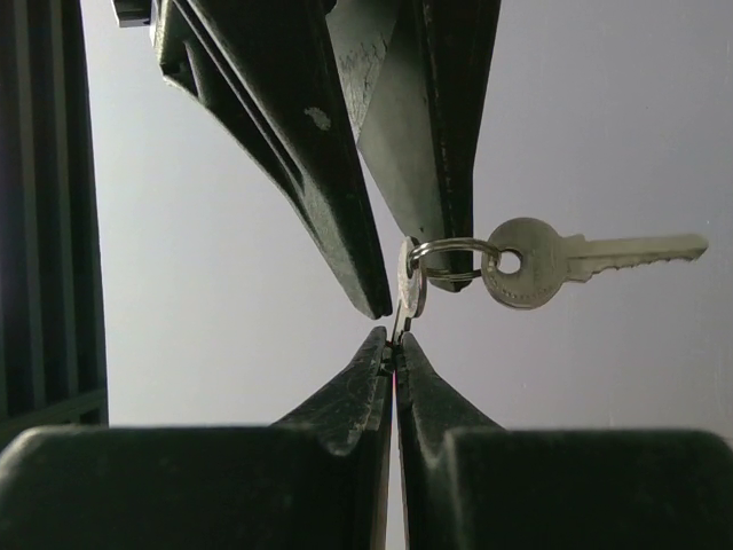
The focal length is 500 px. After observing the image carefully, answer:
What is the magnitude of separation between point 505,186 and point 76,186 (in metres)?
2.146

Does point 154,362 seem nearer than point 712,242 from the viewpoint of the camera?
No

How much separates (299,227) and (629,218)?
41.7cm

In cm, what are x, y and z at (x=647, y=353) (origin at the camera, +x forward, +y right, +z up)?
(57.0, 33.9, -9.5)

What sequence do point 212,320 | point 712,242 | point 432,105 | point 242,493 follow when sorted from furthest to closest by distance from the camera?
1. point 212,320
2. point 712,242
3. point 432,105
4. point 242,493

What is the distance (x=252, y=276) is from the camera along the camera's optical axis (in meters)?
0.701

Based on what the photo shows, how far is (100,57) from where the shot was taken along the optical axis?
0.759m

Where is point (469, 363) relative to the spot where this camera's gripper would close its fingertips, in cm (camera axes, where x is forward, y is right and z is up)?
(48.3, 12.5, -9.5)

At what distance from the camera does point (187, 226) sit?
72.6 centimetres

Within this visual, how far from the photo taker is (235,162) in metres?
0.697

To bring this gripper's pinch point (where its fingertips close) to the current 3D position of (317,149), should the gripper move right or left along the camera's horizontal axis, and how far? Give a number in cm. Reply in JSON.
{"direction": "left", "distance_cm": 1.8}

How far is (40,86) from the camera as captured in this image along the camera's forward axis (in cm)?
213.9

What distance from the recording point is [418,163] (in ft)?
0.403

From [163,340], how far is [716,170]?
0.763 meters

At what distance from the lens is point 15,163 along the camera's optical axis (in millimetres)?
2027

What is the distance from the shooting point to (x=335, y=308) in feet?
2.177

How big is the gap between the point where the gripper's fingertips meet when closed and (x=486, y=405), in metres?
0.522

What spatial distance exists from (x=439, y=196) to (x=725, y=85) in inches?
23.93

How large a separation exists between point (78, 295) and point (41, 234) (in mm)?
291

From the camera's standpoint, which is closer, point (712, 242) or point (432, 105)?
point (432, 105)

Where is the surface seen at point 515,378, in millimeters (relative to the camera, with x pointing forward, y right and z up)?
(616, 191, -132)

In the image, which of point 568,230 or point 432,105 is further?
point 568,230

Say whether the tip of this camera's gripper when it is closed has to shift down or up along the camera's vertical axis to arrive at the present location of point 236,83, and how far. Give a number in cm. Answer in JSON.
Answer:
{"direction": "up", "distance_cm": 6.2}

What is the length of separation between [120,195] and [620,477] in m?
0.829

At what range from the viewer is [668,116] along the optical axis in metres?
0.555

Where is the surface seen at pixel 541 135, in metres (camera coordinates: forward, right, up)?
(0.598, 0.216, 0.172)

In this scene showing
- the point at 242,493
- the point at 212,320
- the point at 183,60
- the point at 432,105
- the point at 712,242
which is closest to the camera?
the point at 242,493
